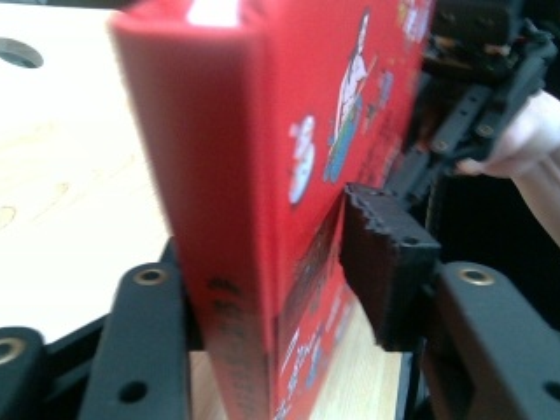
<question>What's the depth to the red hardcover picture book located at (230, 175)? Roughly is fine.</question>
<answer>around 5 centimeters</answer>
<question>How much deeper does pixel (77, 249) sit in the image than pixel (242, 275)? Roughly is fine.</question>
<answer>around 21 centimeters</answer>
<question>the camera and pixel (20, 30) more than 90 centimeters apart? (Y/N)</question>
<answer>N</answer>
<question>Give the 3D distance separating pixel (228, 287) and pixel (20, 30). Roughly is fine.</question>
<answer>around 48 centimeters</answer>
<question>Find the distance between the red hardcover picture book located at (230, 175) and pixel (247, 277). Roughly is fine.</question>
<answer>around 2 centimeters</answer>
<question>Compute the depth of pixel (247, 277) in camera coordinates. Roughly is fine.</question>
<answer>around 6 centimeters</answer>
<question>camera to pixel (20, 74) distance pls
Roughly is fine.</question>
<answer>around 35 centimeters</answer>
